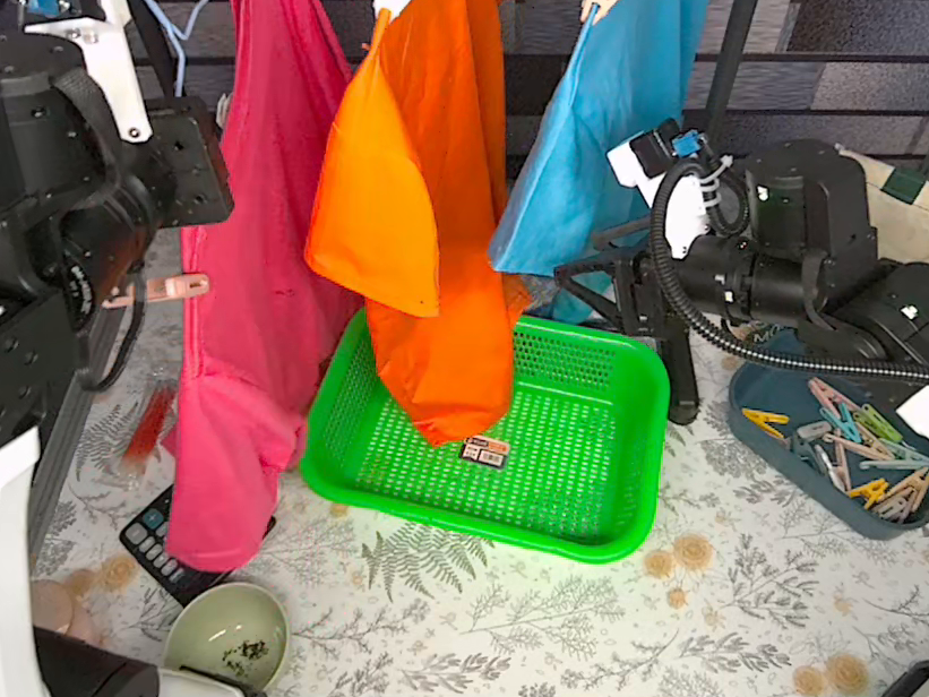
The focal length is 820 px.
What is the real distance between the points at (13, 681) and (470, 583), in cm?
54.7
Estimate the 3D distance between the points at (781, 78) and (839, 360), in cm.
74.3
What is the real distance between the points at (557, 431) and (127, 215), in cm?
66.5
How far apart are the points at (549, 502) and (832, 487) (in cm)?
31.0
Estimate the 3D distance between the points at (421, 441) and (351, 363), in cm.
12.5
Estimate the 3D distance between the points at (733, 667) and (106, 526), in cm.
68.3
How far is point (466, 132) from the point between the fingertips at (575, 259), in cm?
22.1
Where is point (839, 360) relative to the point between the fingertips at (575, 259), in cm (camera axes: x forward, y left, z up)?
-17.5, -14.3, -6.1
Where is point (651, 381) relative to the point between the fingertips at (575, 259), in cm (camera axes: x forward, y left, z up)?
25.4, -10.9, -13.8
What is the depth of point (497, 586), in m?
0.861
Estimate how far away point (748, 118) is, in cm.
119.8
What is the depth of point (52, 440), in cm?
102.6
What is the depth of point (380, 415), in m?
0.987
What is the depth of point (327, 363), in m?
0.931
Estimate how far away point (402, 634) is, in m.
0.833
